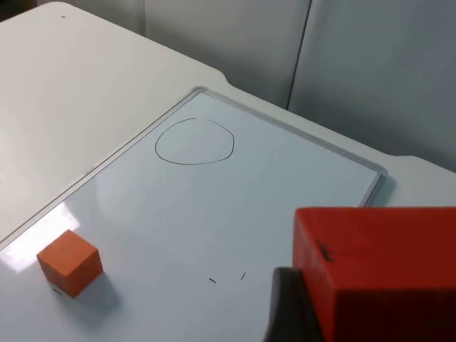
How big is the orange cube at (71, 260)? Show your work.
Physical size ≈ 7.0 cm
Opposite edges: (49, 281), (90, 244)
Size in the image = √((90 − 49)² + (281 − 244)²) = 55 px
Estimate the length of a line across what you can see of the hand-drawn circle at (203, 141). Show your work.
Physical size ≈ 13.2 cm
Opposite edges: (157, 141), (234, 141)
Size in the image = 234 − 157 = 77 px
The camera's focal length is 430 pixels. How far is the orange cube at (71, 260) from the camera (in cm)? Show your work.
Depth = focal length × physical size ÷ size in the image = 430 × 7.0 ÷ 55 = 54.7 cm
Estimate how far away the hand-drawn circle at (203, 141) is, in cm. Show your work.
Depth = focal length × physical size ÷ size in the image = 430 × 13.2 ÷ 77 = 73.7 cm
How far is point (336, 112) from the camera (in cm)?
86.1
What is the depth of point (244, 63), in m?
0.93
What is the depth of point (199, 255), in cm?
58.7
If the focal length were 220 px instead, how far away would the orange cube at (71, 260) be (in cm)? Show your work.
Depth = focal length × physical size ÷ size in the image = 220 × 7.0 ÷ 55 = 28.0 cm
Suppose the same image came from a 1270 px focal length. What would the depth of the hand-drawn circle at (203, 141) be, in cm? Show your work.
Depth = focal length × physical size ÷ size in the image = 1270 × 13.2 ÷ 77 = 217.7 cm
